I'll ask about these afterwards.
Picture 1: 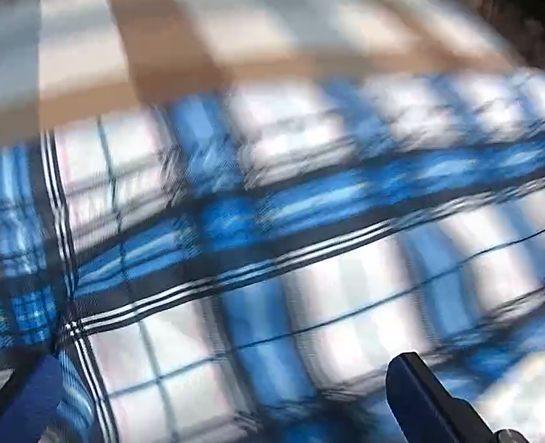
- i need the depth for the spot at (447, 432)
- 73 mm
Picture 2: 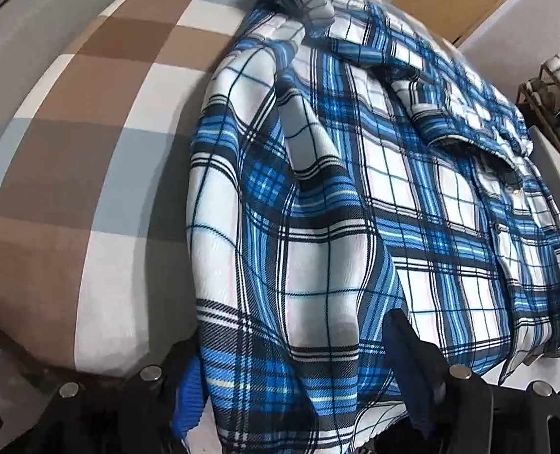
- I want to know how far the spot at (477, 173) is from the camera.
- 262 mm
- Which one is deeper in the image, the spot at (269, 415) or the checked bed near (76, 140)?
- The checked bed near (76, 140)
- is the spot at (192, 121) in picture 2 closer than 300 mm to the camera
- Yes
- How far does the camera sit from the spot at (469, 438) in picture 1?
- 68 mm
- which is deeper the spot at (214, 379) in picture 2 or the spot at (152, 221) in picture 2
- The spot at (152, 221) in picture 2
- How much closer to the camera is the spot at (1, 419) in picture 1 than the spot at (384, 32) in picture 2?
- 216 mm
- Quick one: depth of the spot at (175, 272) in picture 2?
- 135 mm
